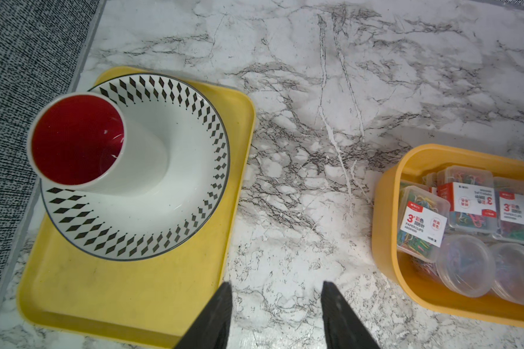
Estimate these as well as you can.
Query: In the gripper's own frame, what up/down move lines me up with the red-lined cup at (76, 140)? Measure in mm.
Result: Up 32 millimeters
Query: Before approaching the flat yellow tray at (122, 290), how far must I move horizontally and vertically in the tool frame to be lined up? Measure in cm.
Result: Left 18 centimeters / down 12 centimeters
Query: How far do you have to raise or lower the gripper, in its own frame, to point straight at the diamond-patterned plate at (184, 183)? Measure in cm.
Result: Down 3 centimeters
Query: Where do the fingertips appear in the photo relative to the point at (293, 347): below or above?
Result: Above
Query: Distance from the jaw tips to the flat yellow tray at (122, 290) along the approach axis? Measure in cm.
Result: 9 centimeters
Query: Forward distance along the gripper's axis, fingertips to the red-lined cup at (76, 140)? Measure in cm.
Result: 13 centimeters
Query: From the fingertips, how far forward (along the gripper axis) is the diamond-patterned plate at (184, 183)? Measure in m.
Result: 0.16 meters
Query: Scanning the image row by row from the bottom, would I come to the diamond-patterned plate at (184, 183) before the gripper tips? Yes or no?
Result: No
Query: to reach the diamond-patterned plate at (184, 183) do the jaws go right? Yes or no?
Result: No
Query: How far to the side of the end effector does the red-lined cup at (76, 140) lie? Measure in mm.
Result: Left 198 millimeters
